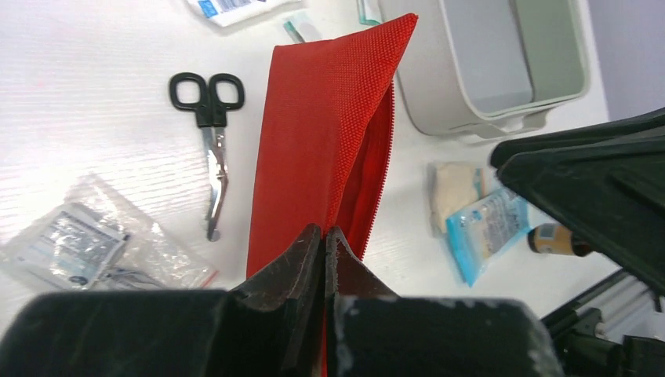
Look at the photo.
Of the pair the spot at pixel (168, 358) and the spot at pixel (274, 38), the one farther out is the spot at pixel (274, 38).
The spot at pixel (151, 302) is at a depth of 0.03 metres.
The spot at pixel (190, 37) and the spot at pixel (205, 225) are 0.16 metres apart.
